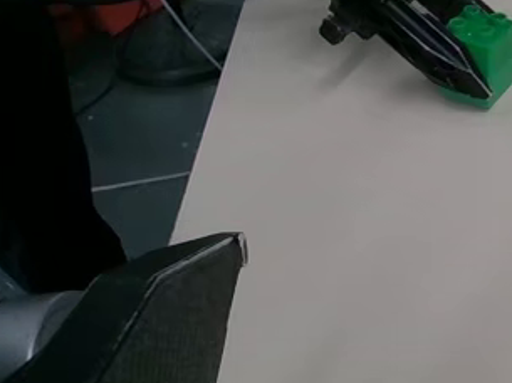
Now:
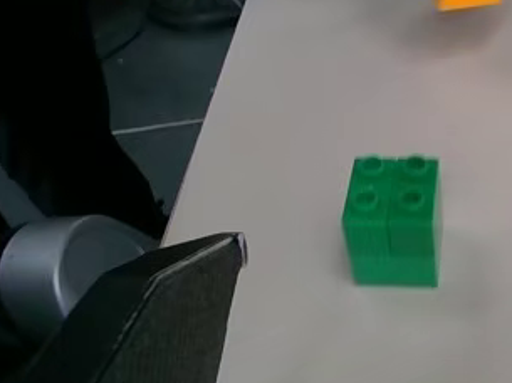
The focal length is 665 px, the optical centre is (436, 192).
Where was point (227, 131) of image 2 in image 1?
[206, 208]
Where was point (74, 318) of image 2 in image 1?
on the gripper
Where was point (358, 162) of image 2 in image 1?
moved
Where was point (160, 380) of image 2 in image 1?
on the gripper
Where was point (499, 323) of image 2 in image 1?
out of view
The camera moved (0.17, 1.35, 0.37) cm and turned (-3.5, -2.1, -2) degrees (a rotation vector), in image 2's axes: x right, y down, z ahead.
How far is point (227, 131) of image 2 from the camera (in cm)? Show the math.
In image 1: (206, 208)
Lens distortion: small
With the camera's turn undone = (206, 208) rotated by (3.5, 2.1, 2) degrees = (233, 160)
Disparity in y = 160 − 131 = 29 px
Pixels from centre = 160 − 192 = -32 px
Depth = (focal length × move down − pixels from centre × move ahead) ÷ disparity = (665 × 1.35 − (-32) × 0.37) ÷ 29 = (897.75 − (-11.84)) ÷ 29 = 909.59 ÷ 29 = 31.4 cm
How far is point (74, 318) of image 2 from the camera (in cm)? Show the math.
In image 1: it moves with the camera, so can't triangulate
Estimated depth ≈ 6.8 cm
